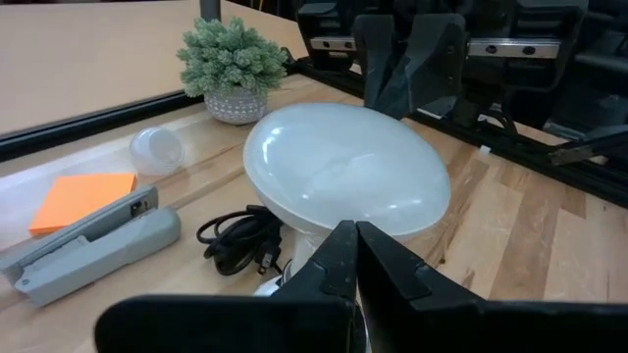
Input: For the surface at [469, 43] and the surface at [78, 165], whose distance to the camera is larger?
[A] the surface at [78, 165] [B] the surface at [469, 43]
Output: [A] the surface at [78, 165]
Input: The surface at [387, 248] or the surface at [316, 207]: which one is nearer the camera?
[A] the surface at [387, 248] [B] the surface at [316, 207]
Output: [A] the surface at [387, 248]
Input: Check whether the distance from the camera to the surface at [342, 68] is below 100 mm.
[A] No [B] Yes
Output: [A] No
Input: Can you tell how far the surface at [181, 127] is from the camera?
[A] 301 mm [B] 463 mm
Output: [B] 463 mm
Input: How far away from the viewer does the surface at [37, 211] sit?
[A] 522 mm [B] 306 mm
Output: [B] 306 mm
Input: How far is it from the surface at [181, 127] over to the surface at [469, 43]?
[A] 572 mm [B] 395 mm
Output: [B] 395 mm
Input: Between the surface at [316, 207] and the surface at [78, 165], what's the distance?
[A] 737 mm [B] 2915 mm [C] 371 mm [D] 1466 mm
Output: [C] 371 mm
